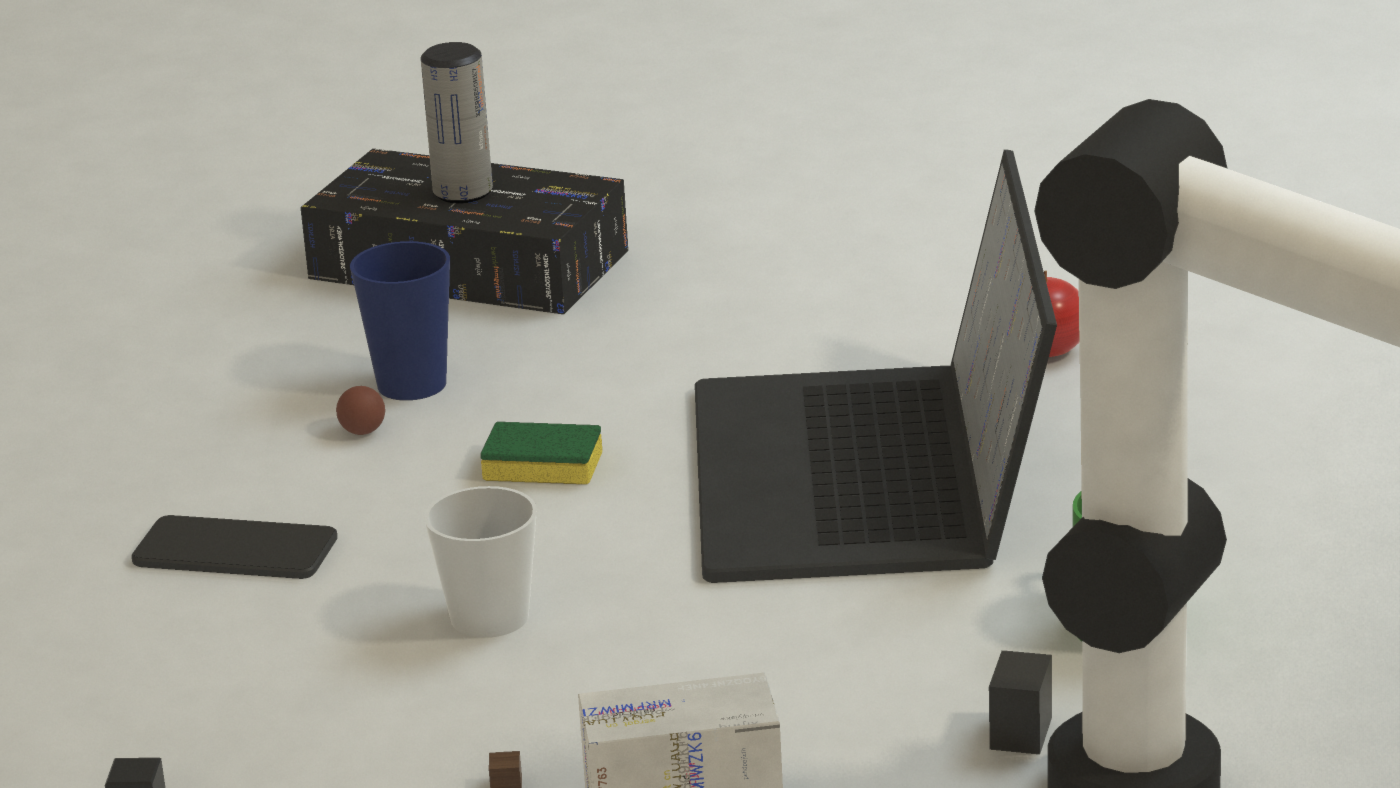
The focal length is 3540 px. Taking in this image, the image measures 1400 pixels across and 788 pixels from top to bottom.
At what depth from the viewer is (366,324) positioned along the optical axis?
290.8cm

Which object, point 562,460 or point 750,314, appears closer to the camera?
point 562,460

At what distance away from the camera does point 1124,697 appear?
7.517 ft

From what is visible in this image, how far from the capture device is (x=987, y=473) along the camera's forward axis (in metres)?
2.670

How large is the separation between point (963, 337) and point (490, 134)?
729mm

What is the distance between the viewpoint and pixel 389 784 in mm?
2413

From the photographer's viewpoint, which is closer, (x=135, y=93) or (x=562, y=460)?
(x=562, y=460)

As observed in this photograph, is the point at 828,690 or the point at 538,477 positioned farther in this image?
the point at 538,477

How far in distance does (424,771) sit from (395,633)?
0.624 ft

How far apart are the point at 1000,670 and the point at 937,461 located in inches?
14.85

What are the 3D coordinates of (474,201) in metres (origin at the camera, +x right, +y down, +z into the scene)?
(-0.198, -0.169, 3.111)

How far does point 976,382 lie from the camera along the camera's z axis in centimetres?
277.7

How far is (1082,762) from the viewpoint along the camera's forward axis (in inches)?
91.73

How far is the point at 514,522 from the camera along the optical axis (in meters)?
2.600

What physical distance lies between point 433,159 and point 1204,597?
86.8 cm

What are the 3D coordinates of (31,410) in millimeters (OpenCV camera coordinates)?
(-557, 14, 2948)

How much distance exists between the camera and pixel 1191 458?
2770 millimetres
